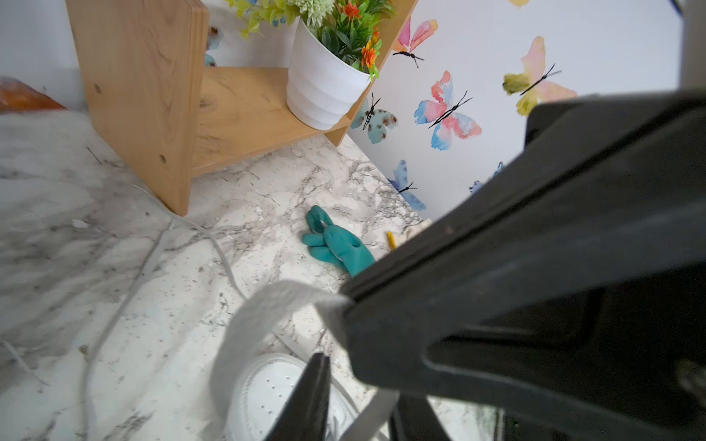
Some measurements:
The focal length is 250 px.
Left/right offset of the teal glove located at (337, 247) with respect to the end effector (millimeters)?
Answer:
28mm to the left
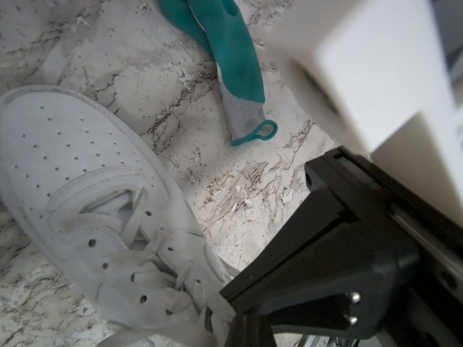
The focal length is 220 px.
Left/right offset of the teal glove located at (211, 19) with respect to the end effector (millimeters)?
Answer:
36mm to the left
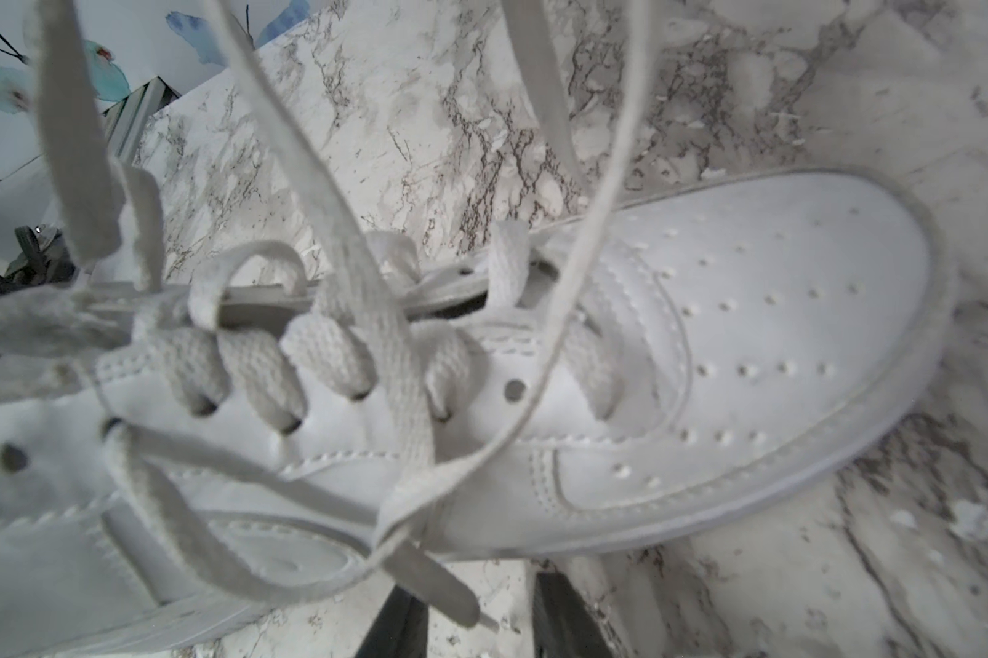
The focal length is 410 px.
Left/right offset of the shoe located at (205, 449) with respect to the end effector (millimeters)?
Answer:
42mm to the left
